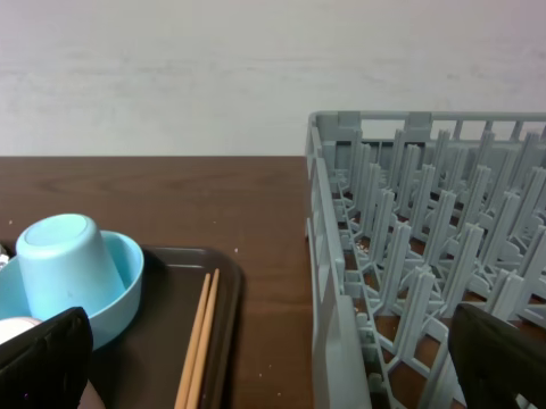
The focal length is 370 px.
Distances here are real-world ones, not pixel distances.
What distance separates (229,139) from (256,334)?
37.9cm

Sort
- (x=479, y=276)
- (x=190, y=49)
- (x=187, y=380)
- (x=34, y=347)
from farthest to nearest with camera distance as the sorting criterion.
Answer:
(x=190, y=49), (x=479, y=276), (x=187, y=380), (x=34, y=347)

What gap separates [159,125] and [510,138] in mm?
516

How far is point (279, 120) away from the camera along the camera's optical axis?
0.59 meters

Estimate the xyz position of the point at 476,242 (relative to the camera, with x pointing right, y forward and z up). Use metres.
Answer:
(0.152, 0.280, -0.028)

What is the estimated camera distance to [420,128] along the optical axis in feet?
1.64

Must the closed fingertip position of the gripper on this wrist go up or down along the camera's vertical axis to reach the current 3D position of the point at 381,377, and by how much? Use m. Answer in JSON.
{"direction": "down", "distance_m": 0.083}

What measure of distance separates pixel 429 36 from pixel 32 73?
60.1cm

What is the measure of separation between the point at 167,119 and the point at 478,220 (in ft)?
1.53

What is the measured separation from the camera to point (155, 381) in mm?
263

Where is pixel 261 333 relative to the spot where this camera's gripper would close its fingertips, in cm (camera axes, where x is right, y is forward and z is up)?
(-0.7, 21.0, -7.2)

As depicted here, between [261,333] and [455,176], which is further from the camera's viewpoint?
[455,176]

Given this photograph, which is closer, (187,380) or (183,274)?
(187,380)

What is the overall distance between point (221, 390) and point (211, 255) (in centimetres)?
14.5

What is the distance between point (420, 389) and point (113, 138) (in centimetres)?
56.7

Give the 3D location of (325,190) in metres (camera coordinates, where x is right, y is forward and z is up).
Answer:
(0.042, 0.299, 0.012)

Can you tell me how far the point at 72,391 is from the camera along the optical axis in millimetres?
86

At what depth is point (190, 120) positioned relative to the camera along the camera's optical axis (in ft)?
1.95

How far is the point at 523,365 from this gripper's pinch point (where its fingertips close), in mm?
56

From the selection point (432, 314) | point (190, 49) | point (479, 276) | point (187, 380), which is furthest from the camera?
point (190, 49)

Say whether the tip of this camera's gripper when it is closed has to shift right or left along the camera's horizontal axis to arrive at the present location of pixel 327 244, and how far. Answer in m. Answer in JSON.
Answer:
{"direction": "right", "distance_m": 0.039}

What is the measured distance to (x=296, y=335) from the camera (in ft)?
1.00

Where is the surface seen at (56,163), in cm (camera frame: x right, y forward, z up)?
(-36.1, 60.0, 6.9)

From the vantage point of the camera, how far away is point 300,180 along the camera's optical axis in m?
0.55

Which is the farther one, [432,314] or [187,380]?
[432,314]

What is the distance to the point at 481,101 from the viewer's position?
0.58 m

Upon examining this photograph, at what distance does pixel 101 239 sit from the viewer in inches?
11.20
